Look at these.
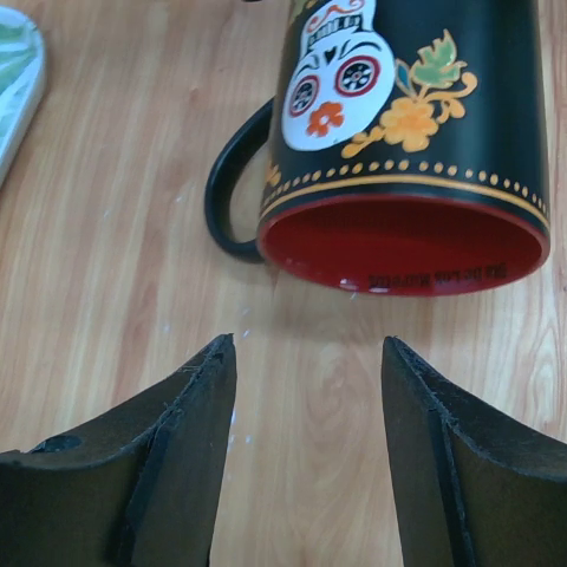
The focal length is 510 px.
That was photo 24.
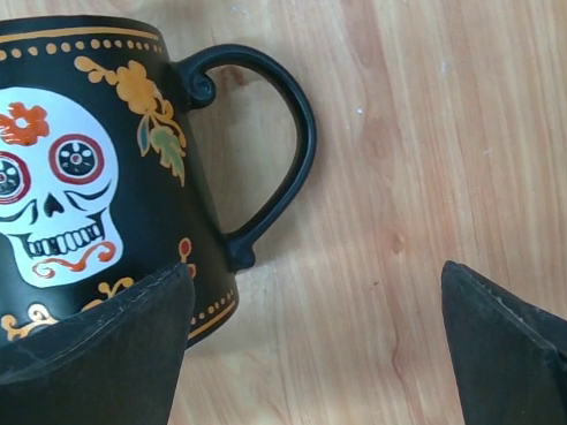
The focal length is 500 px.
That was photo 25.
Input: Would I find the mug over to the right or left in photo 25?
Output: Left
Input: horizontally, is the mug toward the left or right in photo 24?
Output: Right
